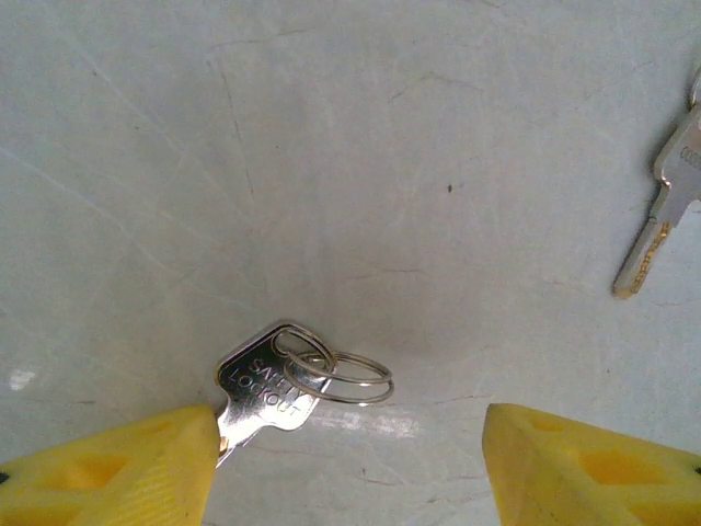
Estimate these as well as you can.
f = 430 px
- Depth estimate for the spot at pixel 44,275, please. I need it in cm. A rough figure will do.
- Roughly 8 cm from the viewpoint.
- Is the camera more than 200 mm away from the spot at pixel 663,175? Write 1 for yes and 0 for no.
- 0
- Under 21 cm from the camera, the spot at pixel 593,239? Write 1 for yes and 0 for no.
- 1
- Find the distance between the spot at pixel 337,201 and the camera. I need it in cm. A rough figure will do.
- Roughly 9 cm.
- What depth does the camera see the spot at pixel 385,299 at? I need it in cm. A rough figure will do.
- 10 cm.
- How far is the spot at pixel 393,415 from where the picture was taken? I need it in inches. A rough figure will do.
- It's 4 in away.
